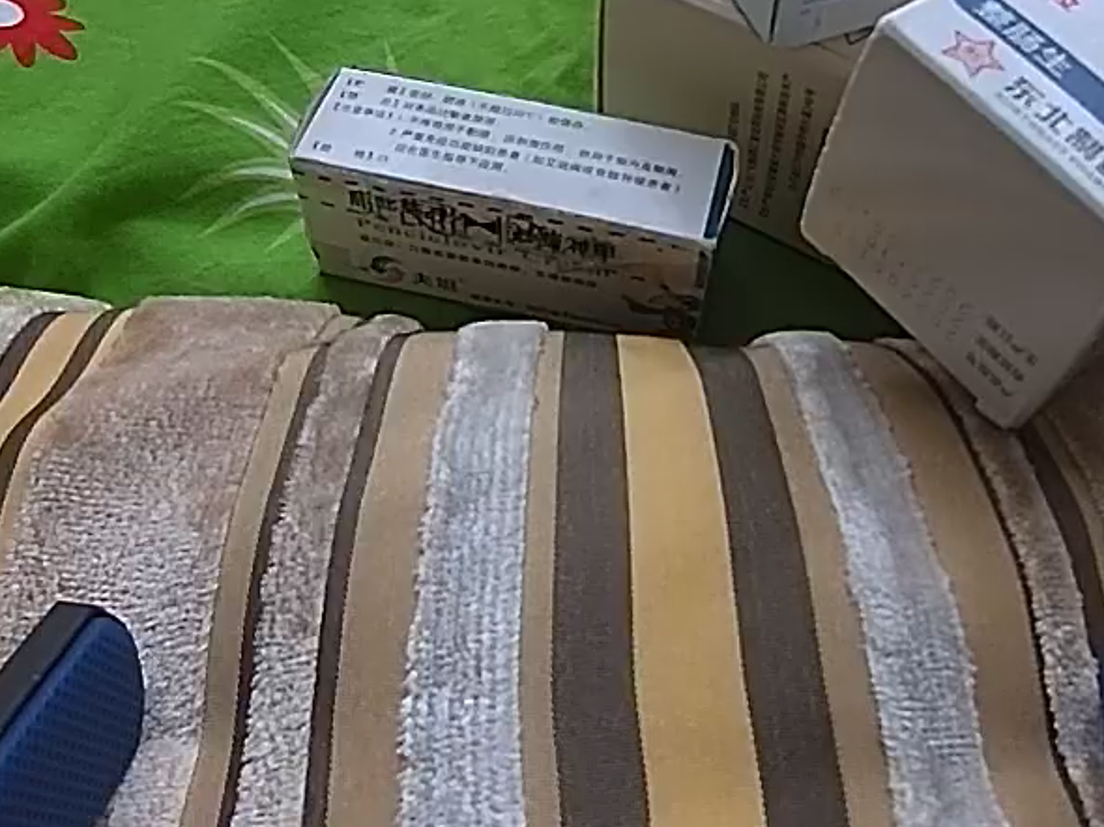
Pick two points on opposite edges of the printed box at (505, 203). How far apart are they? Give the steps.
Physical size ≈ 7.2 cm
Edge pixels: (290, 159), (712, 246)
Size in pixels = √((712 − 290)² + (246 − 159)²) = 431 px
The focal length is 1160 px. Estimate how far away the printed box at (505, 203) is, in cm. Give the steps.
Depth = focal length × physical size / size in pixels = 1160 × 7.2 / 431 = 19.4 cm
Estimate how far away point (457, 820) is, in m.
0.089
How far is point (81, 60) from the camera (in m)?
0.233
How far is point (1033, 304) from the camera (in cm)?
12.5
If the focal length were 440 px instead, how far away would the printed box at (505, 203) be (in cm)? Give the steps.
Depth = focal length × physical size / size in pixels = 440 × 7.2 / 431 = 7.4 cm
